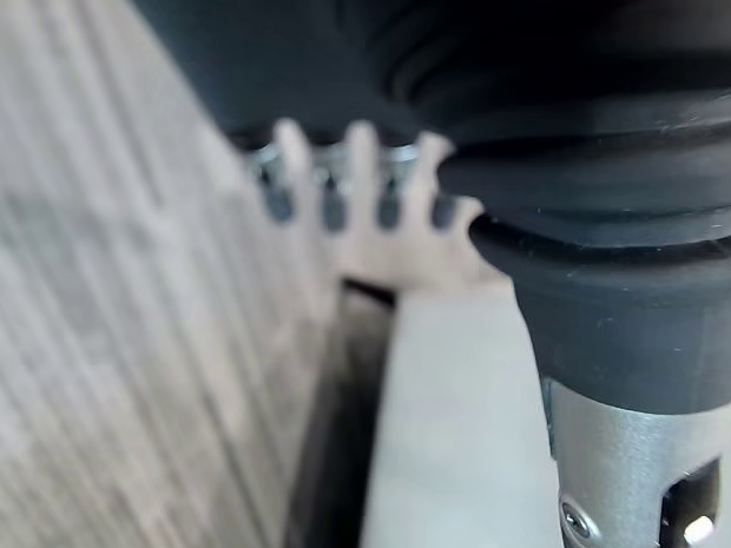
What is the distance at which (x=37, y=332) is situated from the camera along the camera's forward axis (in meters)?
0.28

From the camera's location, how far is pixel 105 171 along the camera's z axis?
313 mm

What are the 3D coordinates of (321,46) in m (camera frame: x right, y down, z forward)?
(-0.009, -0.046, 0.078)

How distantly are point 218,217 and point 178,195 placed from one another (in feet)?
0.14

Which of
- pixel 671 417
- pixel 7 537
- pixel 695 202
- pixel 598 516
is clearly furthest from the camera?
pixel 7 537

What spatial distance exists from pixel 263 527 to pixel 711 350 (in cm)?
53.3

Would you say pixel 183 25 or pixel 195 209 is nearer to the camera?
pixel 183 25

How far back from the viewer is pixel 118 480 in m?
0.33

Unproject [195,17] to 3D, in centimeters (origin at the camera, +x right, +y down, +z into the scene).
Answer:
(-3.4, -5.1, 7.7)

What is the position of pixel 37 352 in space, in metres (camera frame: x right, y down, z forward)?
(-0.248, 0.060, 0.282)

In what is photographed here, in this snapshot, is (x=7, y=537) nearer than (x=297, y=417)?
Yes

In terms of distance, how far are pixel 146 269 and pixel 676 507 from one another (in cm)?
37.9

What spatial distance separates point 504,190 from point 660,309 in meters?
0.04

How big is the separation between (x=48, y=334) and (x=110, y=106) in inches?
7.39

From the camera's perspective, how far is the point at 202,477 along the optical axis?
0.39 metres

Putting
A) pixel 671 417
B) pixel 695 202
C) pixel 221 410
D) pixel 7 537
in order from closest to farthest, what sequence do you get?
pixel 695 202 → pixel 671 417 → pixel 7 537 → pixel 221 410

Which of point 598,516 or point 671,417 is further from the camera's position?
point 598,516

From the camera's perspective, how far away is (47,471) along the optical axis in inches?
11.33

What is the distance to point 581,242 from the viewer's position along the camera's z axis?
64 millimetres

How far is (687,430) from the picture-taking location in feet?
0.26

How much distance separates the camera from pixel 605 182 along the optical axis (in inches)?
2.02

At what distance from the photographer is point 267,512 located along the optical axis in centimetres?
46.0

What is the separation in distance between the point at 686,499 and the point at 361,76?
0.13m
